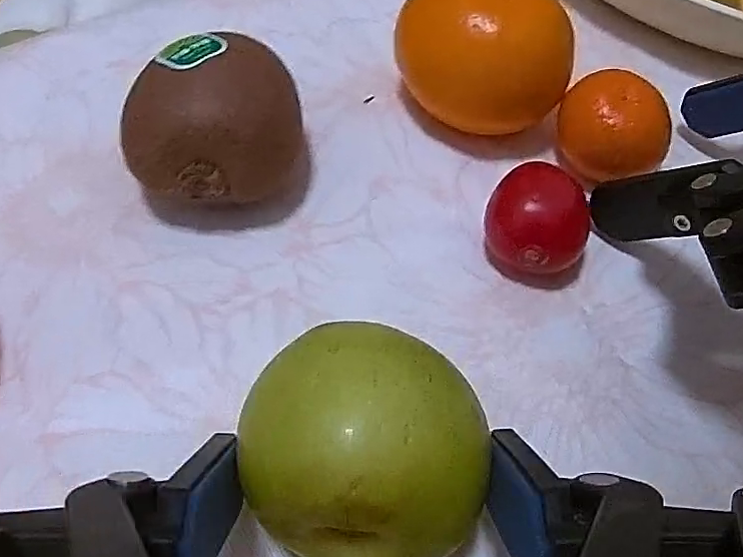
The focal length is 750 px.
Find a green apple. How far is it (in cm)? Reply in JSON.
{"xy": [361, 449], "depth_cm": 12.5}
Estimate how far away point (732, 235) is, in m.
0.138
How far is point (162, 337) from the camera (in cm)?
19.4
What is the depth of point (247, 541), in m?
0.164
